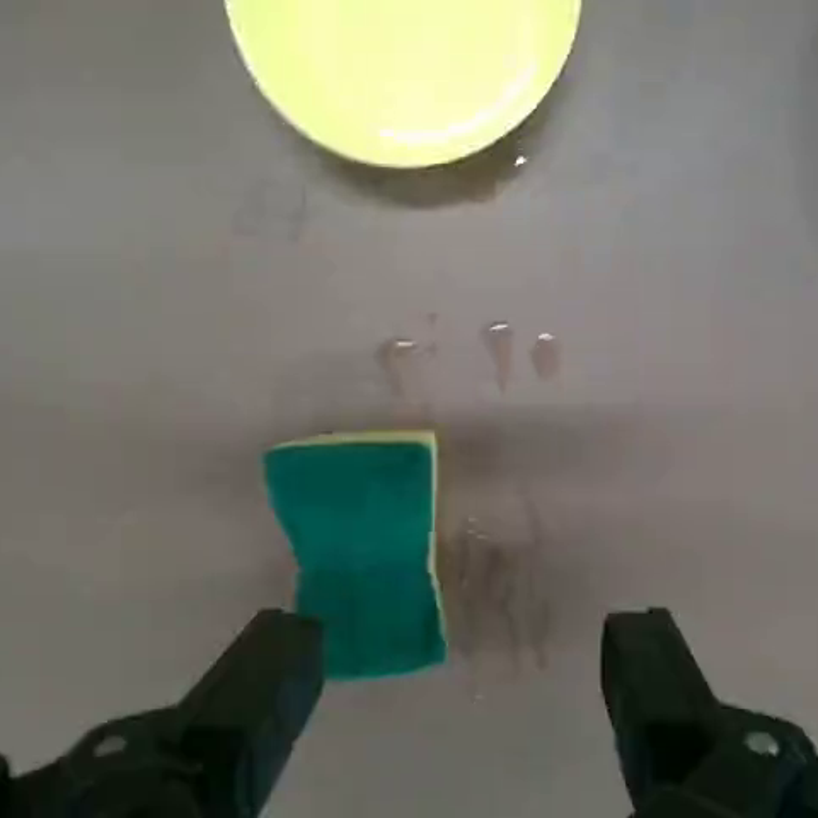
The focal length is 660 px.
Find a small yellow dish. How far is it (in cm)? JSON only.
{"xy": [394, 84], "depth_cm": 25.9}
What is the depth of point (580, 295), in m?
0.28
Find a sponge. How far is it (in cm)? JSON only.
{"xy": [353, 495], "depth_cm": 26.3}
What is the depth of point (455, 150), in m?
0.23
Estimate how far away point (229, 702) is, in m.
0.10
